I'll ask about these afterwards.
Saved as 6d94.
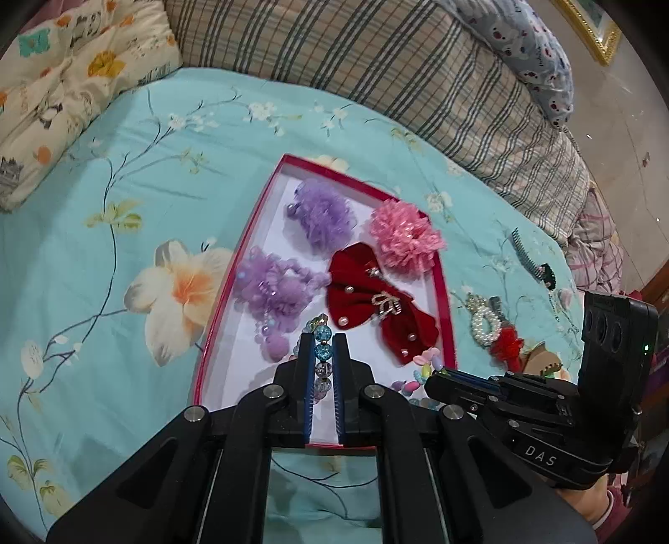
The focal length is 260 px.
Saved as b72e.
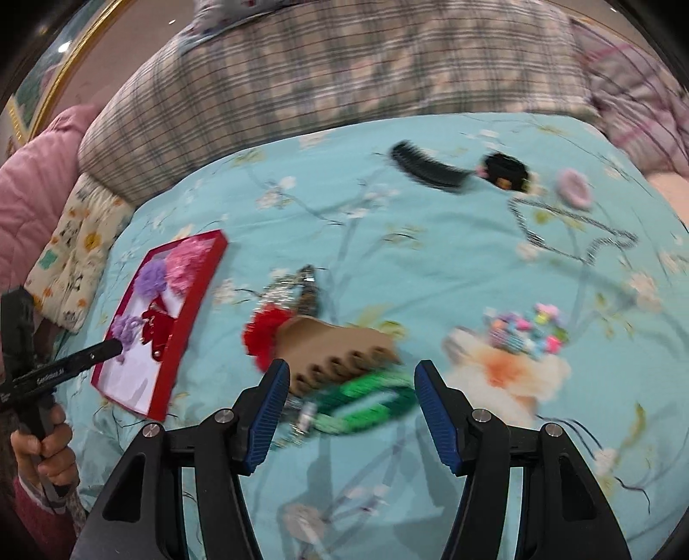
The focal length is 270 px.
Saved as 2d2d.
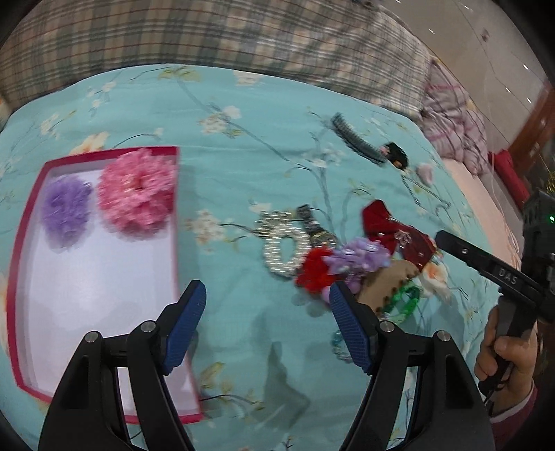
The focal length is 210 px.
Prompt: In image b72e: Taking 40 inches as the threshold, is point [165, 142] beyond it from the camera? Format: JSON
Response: {"value": false}

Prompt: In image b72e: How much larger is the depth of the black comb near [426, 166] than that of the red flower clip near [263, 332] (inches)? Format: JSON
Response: {"value_in": 3}

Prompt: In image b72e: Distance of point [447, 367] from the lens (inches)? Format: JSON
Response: {"value_in": 7}

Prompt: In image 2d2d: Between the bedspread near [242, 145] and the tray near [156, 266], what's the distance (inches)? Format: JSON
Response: {"value_in": 8}

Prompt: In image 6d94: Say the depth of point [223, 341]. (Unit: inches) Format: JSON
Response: {"value_in": 7}

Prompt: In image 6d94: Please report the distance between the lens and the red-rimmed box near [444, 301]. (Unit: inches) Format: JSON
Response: {"value_in": 10}

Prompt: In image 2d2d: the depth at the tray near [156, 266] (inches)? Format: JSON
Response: {"value_in": 7}

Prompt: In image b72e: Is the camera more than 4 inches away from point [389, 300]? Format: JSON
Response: {"value": true}

